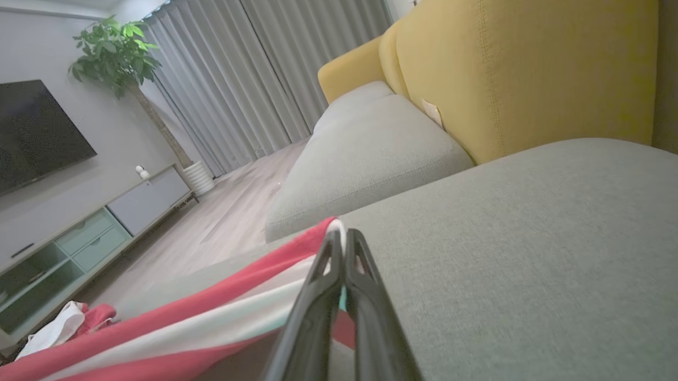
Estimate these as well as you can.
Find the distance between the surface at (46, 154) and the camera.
I'd say 214.6 cm.

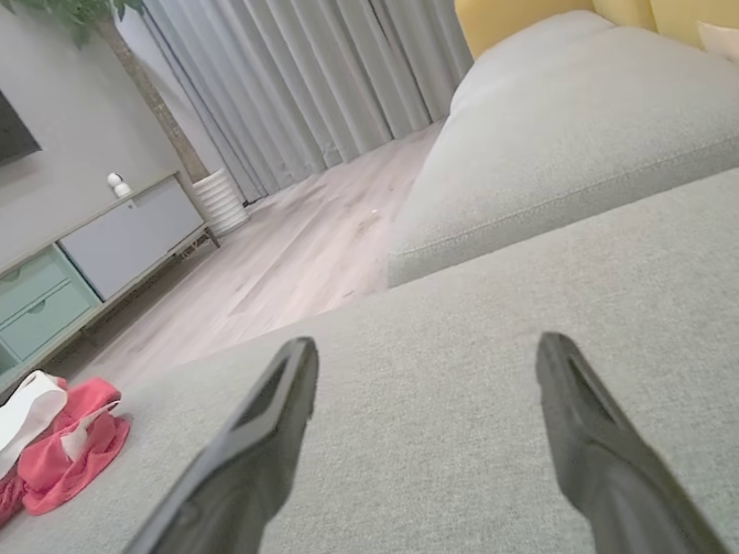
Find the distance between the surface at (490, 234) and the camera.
I'd say 67.0 cm.

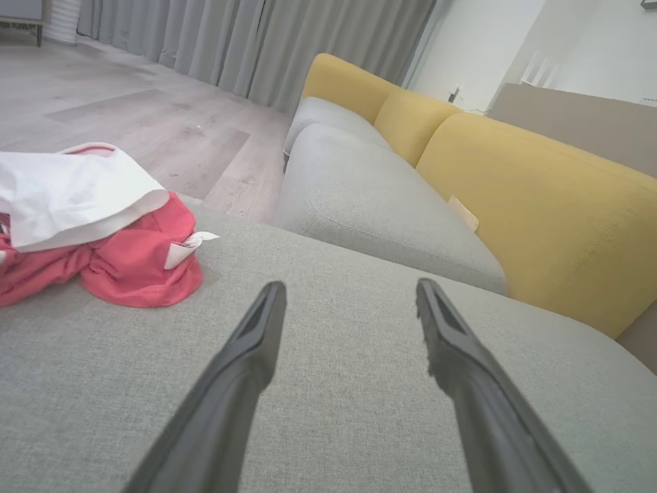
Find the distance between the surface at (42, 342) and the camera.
I'd say 21.6 cm.

